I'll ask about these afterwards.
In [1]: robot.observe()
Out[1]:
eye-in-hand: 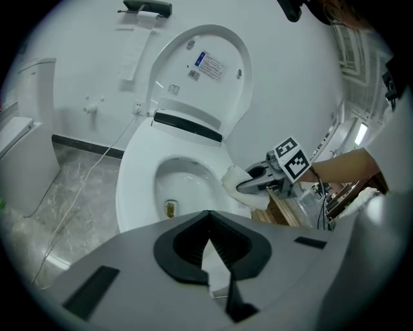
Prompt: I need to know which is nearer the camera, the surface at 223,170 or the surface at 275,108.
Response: surface at 223,170

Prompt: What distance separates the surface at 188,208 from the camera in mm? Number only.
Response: 457

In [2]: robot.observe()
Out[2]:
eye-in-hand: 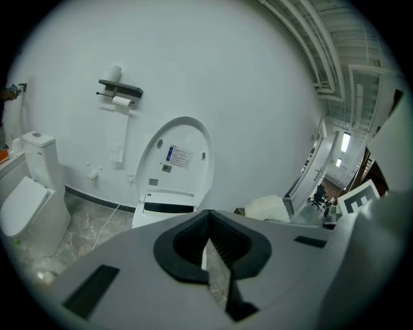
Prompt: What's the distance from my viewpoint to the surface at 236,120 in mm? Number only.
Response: 725

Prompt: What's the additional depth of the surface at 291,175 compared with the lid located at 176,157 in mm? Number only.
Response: 919

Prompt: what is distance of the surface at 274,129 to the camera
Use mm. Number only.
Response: 884

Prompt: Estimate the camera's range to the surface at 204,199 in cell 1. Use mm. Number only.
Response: 447

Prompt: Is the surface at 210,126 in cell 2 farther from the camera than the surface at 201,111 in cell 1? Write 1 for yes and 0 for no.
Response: 1

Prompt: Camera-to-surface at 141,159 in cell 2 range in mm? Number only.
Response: 401

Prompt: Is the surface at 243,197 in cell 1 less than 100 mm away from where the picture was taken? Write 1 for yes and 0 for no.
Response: 0

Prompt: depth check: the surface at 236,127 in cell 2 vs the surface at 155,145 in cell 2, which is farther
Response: surface at 236,127 in cell 2

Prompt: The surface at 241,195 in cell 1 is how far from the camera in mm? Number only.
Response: 265

